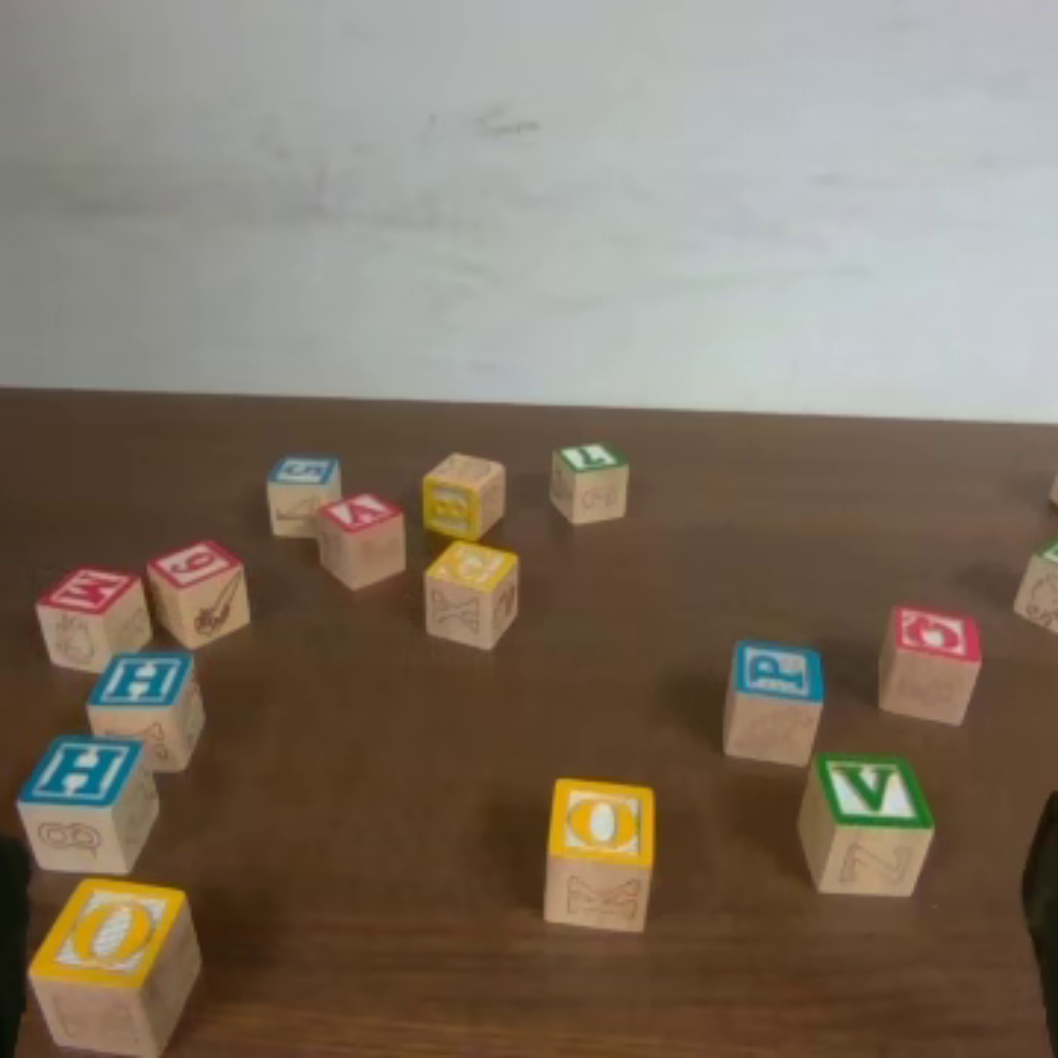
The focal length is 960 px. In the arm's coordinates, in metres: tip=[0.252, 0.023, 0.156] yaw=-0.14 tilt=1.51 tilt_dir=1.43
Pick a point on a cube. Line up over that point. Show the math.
Cube: pixel (598, 886)
Going straight down, the gripper lands: below the picture
Gap right in the picture ~ 0.033 m
Gap up in the picture ~ 0.126 m
Picture right, in the arm's axes = (cos(yaw), sin(yaw)) = (cos(-0.14), sin(-0.14)) = (0.990, -0.140)
Picture up, in the arm's axes = (-sin(yaw), cos(yaw)) = (0.140, 0.990)
Move = gap right * picture right + gap up * picture up = 0.033 * (0.990, -0.140) + 0.126 * (0.140, 0.990) = (0.050, 0.120) m
Target = tip + move = (0.252, 0.023) + (0.050, 0.120) = (0.302, 0.143) m
Length of the move = sqrt(0.050**2 + 0.120**2) = 0.130 m
Already lined up (within 0.02 m)? 0.130 >= 0.02, so no
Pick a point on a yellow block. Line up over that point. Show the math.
Yellow block: pixel (116, 924)
Going straight down, the gripper lands: below the picture
Gap right in the picture ~ -0.099 m
Gap up in the picture ~ 0.101 m
Picture right, in the arm's axes = (cos(yaw), sin(yaw)) = (cos(-0.14), sin(-0.14)) = (0.990, -0.140)
Picture up, in the arm's axes = (-sin(yaw), cos(yaw)) = (0.140, 0.990)
Move = gap right * picture right + gap up * picture up = -0.099 * (0.990, -0.140) + 0.101 * (0.140, 0.990) = (-0.084, 0.114) m
Target = tip + move = (0.252, 0.023) + (-0.084, 0.114) = (0.168, 0.137) m
Length of the move = sqrt((-0.084)**2 + 0.114**2) = 0.142 m
Already lined up (within 0.02 m)? 0.142 >= 0.02, so no
